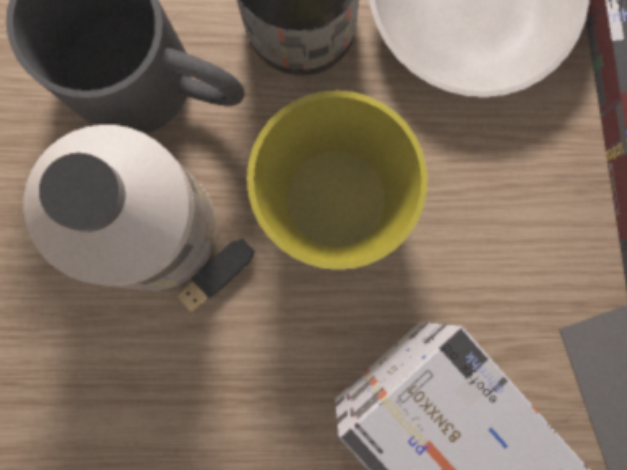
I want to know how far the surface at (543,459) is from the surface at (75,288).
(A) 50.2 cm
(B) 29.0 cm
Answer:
(B) 29.0 cm
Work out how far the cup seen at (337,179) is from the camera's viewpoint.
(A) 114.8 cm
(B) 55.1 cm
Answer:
(B) 55.1 cm
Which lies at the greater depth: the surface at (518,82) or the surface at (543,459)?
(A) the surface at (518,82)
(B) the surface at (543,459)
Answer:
(A) the surface at (518,82)
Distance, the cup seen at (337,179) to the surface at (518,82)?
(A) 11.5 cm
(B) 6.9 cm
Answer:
(A) 11.5 cm
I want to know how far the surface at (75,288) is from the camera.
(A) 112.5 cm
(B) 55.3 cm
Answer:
(B) 55.3 cm
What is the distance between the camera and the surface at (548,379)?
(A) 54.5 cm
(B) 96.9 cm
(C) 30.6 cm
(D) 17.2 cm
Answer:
(A) 54.5 cm
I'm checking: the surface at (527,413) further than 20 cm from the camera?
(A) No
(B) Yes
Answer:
(B) Yes
